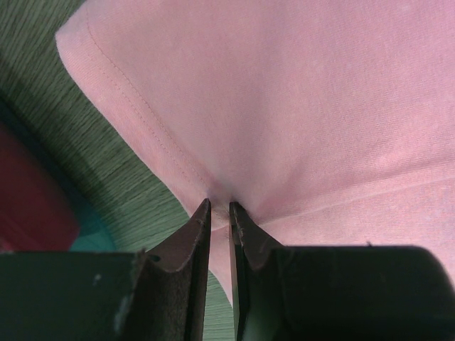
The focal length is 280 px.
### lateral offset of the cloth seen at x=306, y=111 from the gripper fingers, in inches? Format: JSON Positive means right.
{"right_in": 1.4}

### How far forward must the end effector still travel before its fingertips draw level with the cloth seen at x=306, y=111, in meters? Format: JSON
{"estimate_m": 0.011}

